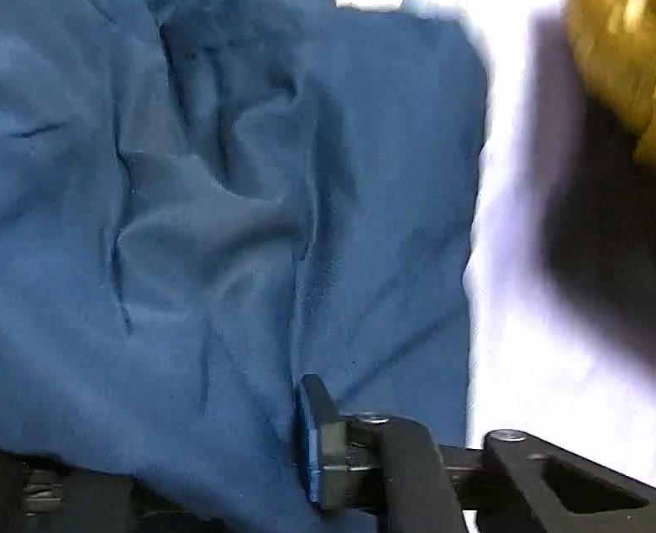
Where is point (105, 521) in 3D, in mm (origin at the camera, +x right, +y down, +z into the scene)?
(-26, 30, 67)

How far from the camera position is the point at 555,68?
279mm

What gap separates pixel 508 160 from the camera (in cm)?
24.7

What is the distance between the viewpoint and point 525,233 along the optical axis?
23.3 cm

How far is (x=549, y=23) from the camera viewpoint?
294mm

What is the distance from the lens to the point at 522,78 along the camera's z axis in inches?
10.61

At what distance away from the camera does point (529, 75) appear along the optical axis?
0.892ft

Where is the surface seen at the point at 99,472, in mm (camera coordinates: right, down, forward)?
(-30, 28, 79)

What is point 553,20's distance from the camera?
296 mm

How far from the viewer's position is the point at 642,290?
23.3 cm

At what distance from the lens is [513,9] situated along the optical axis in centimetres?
29.0
